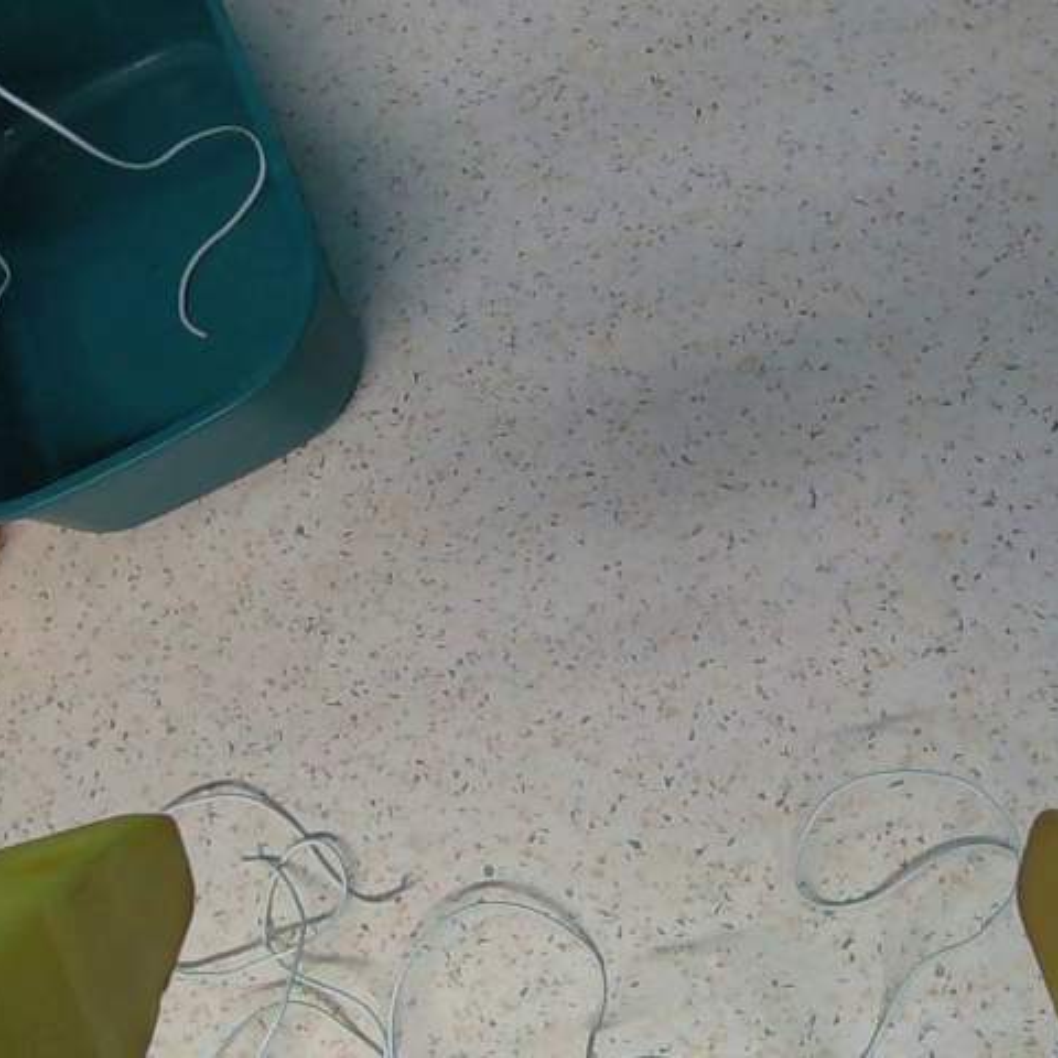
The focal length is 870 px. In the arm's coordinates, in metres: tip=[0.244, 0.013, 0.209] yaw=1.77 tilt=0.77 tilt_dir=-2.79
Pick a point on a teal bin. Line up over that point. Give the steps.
Teal bin: at (84, 413)
Spot straight below the gripper: (691, 819)
Offset right in the image ~ -0.243 m
Offset up in the image ~ 0.160 m
Image right, in the arm's axes = (cos(yaw), sin(yaw)) = (cos(1.77), sin(1.77)) = (-0.198, 0.980)
Image up, in the arm's axes = (-sin(yaw), cos(yaw)) = (-0.980, -0.198)
Move = offset right * image right + offset up * image up = -0.243 * (-0.198, 0.980) + 0.160 * (-0.980, -0.198) = (-0.109, -0.270) m
Target = tip + move = (0.244, 0.013) + (-0.109, -0.270) = (0.135, -0.257) m
Length of the move = sqrt((-0.109)**2 + (-0.270)**2) = 0.291 m
Already lined up (within 0.02 m)? 0.291 >= 0.02, so no
